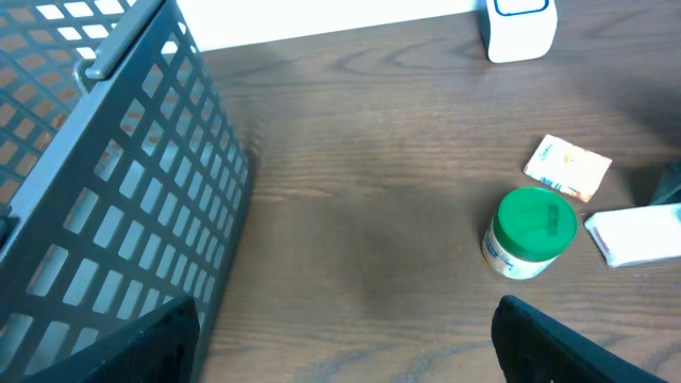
Please say whether the long white package at pixel (634, 233) lies to the right of the robot's hand.
[A] No
[B] Yes
B
Please say whether the green-lidded jar at pixel (530, 233) lies to the right of the robot's hand.
[A] No
[B] Yes
B
Measured only along the gripper's pointing direction, how far away from the fingertips is the green-lidded jar at pixel (530, 233)?
[A] 18.6 centimeters
[B] 8.8 centimeters
A
would 37 centimeters of forward travel leave the gripper short of the long white package at pixel (634, 233)
[A] No
[B] Yes
A
